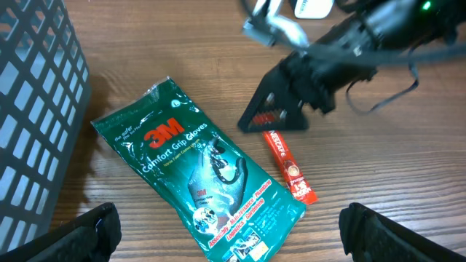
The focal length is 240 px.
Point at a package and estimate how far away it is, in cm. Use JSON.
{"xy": [240, 212], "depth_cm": 30.1}
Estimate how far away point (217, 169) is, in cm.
32.2
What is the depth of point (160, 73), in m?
0.416
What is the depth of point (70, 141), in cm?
30.8
